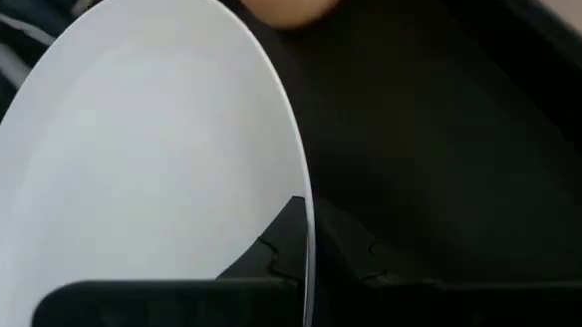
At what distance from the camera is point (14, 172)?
190mm

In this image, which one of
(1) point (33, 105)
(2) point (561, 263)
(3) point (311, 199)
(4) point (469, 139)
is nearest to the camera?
(3) point (311, 199)

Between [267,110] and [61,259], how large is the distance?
15.0cm

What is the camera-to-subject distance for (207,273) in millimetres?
138

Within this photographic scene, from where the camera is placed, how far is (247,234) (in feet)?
0.427

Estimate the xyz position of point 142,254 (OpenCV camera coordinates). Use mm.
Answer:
(-74, 45, 158)

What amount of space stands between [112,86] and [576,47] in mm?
220

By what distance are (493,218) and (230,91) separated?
126 mm

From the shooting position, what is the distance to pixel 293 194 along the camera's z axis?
0.117 meters

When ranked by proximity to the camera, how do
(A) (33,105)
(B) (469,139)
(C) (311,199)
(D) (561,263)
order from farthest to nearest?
(A) (33,105) > (B) (469,139) > (D) (561,263) > (C) (311,199)

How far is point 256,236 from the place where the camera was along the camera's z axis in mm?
127

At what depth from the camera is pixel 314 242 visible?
9.1 cm

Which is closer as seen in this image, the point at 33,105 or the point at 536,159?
the point at 536,159

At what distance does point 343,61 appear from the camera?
0.215m

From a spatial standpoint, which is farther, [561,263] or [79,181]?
[79,181]

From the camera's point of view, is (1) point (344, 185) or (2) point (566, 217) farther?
(1) point (344, 185)

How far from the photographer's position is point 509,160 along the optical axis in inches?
5.62

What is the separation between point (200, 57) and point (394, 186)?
11.4 centimetres

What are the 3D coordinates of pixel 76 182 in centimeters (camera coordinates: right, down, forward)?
(-12.3, 1.1, 18.3)

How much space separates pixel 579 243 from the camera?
0.121 metres

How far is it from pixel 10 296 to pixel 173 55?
0.166 metres

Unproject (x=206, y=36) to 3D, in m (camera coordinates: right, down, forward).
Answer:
(-0.037, -0.056, 0.141)

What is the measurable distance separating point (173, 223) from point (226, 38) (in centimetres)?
8.7
